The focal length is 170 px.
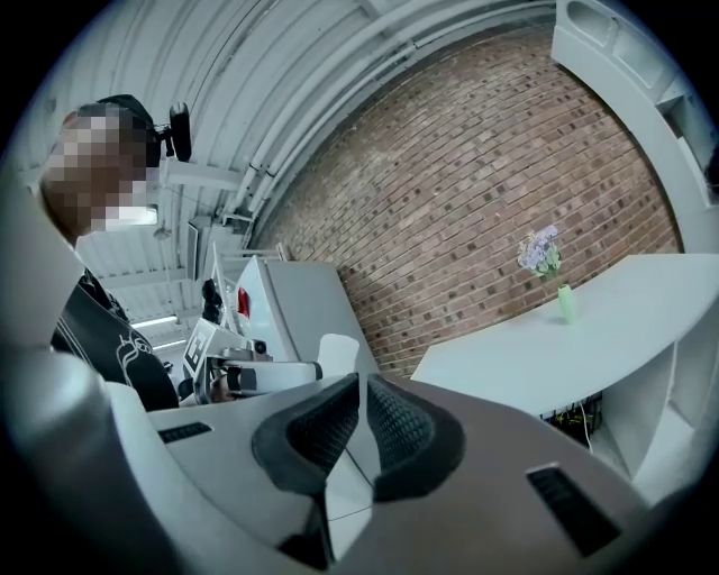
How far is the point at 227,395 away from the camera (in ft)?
0.452

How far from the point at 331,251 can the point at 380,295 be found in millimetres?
540

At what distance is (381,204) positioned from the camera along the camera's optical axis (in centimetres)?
105.3

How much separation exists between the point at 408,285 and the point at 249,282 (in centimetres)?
91.3

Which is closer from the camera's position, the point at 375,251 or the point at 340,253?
the point at 375,251

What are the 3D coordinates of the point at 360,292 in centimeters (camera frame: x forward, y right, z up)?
(122.5, -0.8, -4.6)

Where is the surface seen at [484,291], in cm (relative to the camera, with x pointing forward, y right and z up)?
(77.9, 65.3, -2.7)

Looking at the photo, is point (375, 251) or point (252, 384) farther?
point (375, 251)

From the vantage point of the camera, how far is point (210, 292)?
1166 mm

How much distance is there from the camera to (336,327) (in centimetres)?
100.9

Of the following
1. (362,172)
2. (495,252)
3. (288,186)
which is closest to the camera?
(495,252)

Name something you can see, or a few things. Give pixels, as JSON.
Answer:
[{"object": "cylinder", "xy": [336, 350]}]

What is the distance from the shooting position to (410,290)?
1.014 meters

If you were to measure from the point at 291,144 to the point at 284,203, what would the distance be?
0.644 metres

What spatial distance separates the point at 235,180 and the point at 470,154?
6.914 feet

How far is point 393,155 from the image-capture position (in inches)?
37.52

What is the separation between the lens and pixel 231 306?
1.062 m

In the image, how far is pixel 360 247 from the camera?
118.2 centimetres
